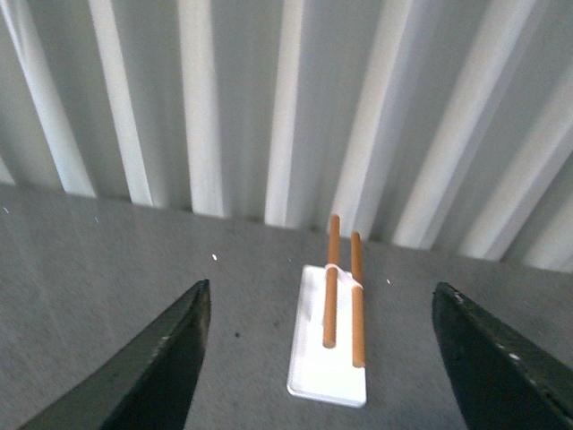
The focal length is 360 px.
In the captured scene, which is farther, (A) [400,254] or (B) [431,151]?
(A) [400,254]

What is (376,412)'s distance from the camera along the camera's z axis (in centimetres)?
42.4

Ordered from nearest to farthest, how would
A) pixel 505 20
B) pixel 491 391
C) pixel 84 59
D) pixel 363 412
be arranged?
pixel 491 391, pixel 363 412, pixel 505 20, pixel 84 59

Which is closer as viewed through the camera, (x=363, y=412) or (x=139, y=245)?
(x=363, y=412)

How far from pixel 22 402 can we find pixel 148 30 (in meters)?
0.53

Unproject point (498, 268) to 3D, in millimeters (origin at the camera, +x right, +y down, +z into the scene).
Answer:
(412, 93, 688)

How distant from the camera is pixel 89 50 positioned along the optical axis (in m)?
0.58

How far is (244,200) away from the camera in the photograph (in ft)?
2.37

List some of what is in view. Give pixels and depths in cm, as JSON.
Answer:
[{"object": "desktop", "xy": [117, 270], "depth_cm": 57.9}, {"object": "tray", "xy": [309, 381], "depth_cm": 44.3}]

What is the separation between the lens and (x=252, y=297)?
1.827 ft

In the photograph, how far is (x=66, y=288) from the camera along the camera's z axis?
53.7 centimetres

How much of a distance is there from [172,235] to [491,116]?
0.57 meters

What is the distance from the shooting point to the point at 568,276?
691mm

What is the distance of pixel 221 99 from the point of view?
1.909 feet

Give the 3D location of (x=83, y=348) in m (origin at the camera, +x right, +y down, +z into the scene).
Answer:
(-0.262, 0.166, 0.459)

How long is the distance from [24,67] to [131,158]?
20.7 centimetres

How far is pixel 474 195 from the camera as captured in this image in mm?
653

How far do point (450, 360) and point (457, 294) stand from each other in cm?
1.7
